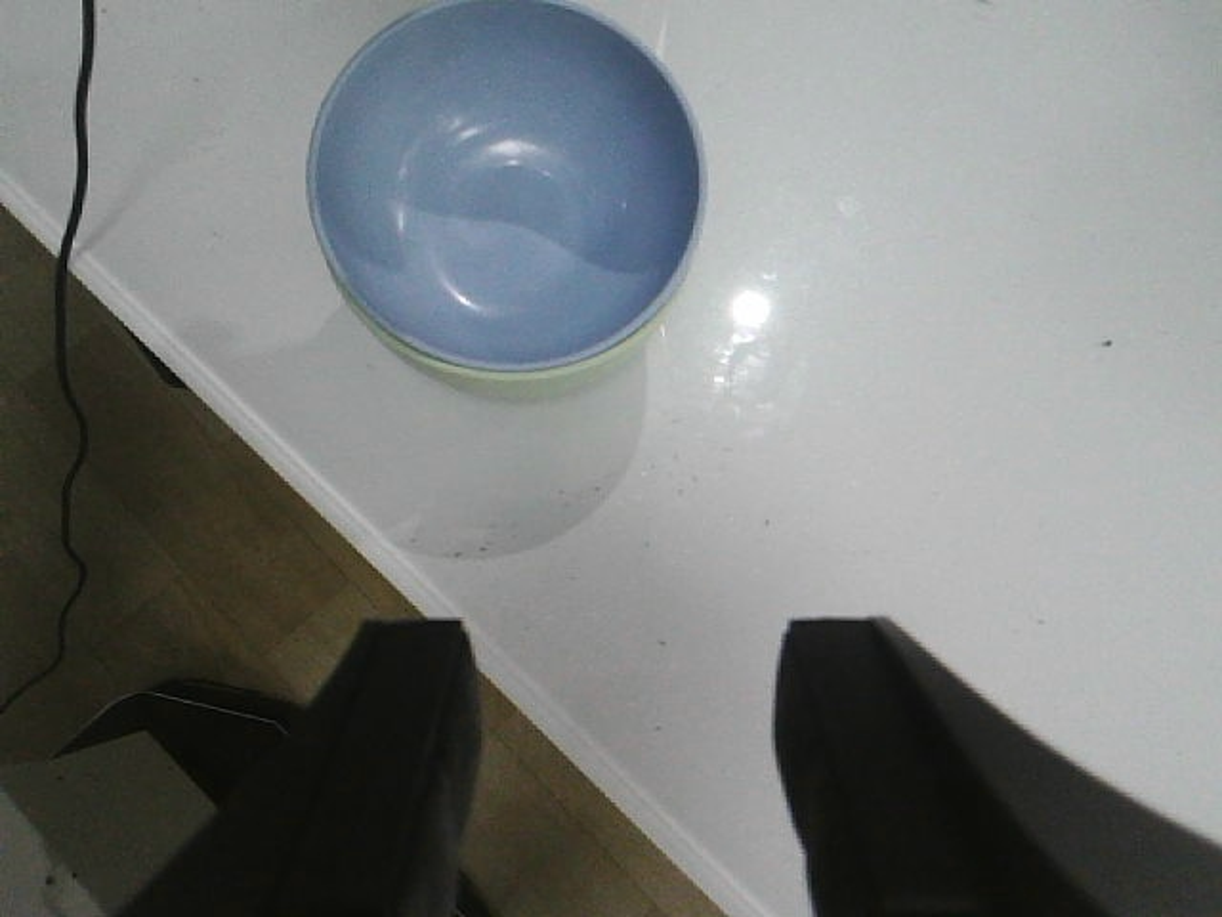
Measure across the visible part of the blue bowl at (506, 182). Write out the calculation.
True size ≈ 13.3 cm
Opposite edges: (310, 186), (701, 186)
Apparent size = 701 - 310 = 391 px
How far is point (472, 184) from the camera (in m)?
0.372
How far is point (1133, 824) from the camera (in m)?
0.070
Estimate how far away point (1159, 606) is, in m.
0.350
